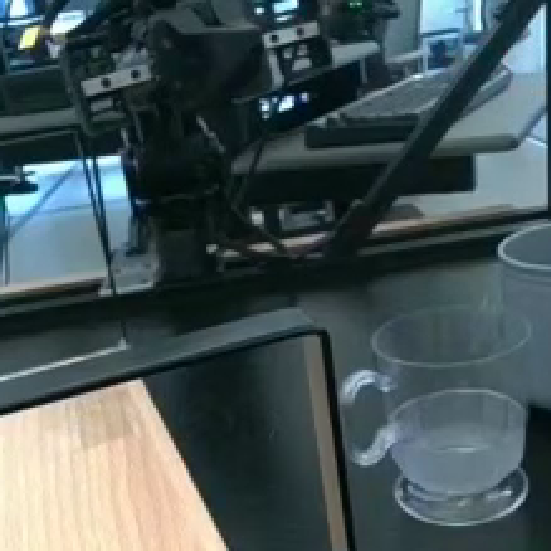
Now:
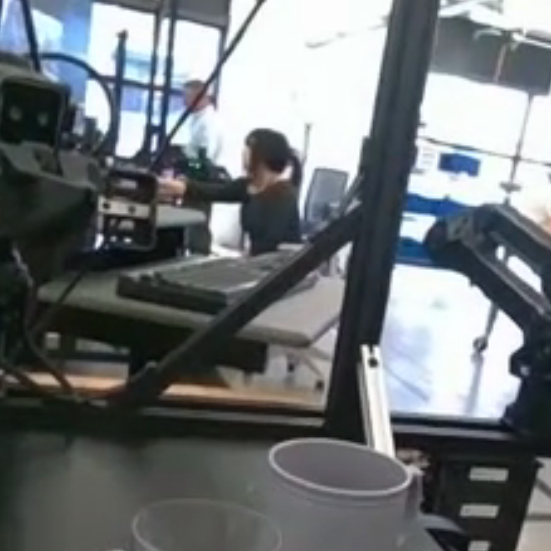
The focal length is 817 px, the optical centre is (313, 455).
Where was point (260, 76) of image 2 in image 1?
out of view
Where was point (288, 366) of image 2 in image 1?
[499, 176]
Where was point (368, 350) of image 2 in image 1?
out of view
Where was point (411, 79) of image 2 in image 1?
out of view
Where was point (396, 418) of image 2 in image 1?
out of view
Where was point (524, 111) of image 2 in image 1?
out of view
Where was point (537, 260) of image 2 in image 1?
out of view
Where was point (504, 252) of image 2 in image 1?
out of view
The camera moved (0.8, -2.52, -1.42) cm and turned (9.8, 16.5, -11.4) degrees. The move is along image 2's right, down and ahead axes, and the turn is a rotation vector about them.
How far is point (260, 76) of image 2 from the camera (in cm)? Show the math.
Same point in image 1: out of view, so can't triangulate
Estimated depth: about 374.3 cm
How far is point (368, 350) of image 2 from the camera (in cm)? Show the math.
Same point in image 1: out of view, so can't triangulate
Estimated depth: about 81.3 cm
